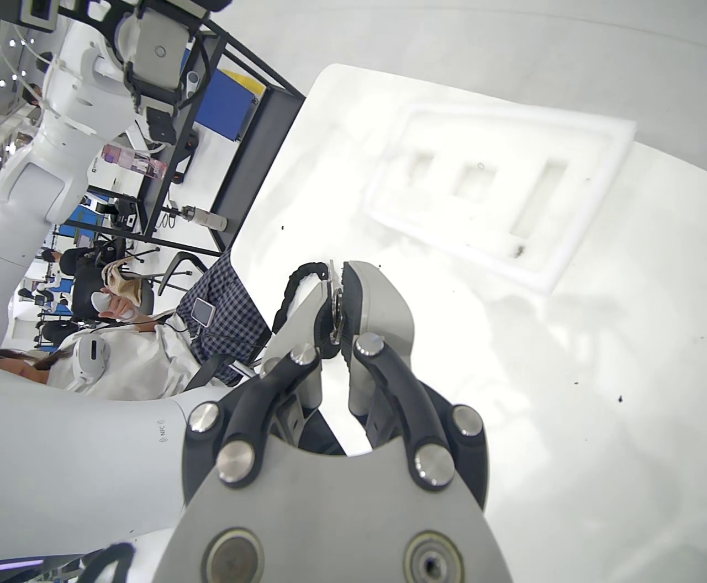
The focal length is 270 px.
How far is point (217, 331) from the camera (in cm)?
84.2
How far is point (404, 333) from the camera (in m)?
0.096
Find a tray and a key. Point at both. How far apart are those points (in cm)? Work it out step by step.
Tray: at (596, 183), depth ≈ 26.7 cm
Key: at (333, 300), depth ≈ 11.7 cm
Offset in the image plane ≈ 30.4 cm
Depth offset = 26.7 - 11.7 = 15.0 cm
Straight-line distance = √(offset in the image plane² + depth offset²) = √(30.4² + 15.0²) = 33.9 cm
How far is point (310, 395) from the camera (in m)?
0.087
